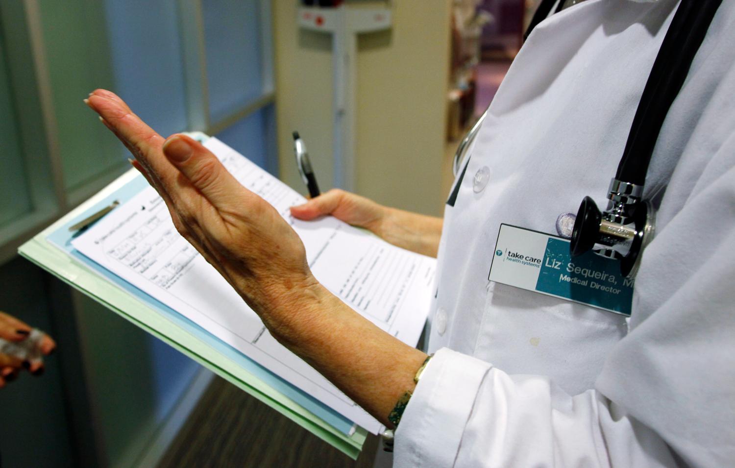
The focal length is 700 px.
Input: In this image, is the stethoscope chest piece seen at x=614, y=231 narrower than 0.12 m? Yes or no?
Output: Yes
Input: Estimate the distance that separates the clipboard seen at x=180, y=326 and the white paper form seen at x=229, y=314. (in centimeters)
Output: 3.0 cm
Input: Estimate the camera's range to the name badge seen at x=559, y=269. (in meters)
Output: 0.383 m
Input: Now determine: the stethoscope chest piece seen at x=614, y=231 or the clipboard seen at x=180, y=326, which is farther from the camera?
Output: The clipboard
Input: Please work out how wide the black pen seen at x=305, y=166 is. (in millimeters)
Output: 11 mm
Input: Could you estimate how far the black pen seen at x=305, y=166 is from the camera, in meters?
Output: 0.586 m
